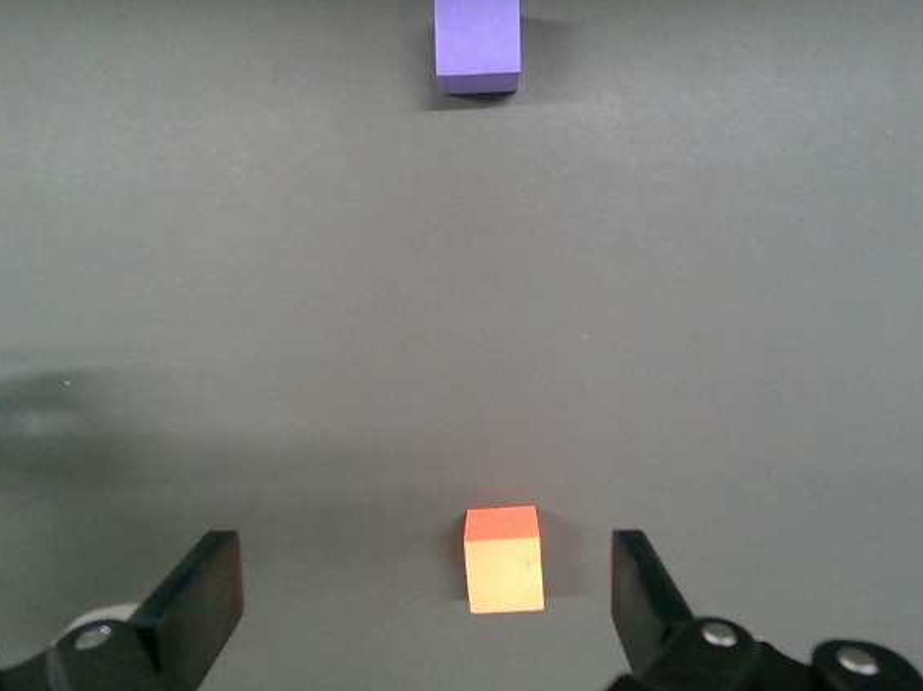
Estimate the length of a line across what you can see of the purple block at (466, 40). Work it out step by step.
Actual span: about 6.1 cm
Edges: (435, 40), (520, 40)
Span in pixels = 520 - 435 = 85 px
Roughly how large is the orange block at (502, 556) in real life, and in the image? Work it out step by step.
Actual span: about 8.2 cm
Edges: (499, 509), (507, 611)
Span in pixels = sqrt((507 - 499)^2 + (611 - 509)^2) = 102 px
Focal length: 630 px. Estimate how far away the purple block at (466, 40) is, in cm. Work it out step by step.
Distance = focal length * actual span / span in pixels = 630 * 6.1 / 85 = 45.2 cm
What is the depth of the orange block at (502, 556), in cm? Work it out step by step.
Distance = focal length * actual span / span in pixels = 630 * 8.2 / 102 = 50.6 cm
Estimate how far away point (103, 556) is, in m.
0.588
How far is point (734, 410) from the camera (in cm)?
53.4
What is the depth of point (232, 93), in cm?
52.4
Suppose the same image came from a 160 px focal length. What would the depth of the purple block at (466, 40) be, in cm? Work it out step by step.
Distance = focal length * actual span / span in pixels = 160 * 6.1 / 85 = 11.5 cm
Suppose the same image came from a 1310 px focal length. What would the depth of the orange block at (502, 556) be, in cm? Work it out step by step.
Distance = focal length * actual span / span in pixels = 1310 * 8.2 / 102 = 105.3 cm
